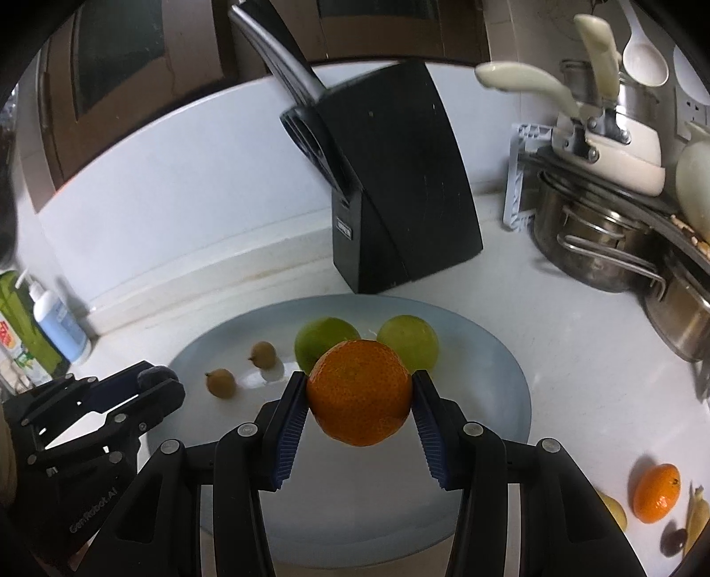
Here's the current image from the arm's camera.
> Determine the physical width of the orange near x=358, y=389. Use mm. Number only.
41
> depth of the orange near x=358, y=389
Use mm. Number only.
98
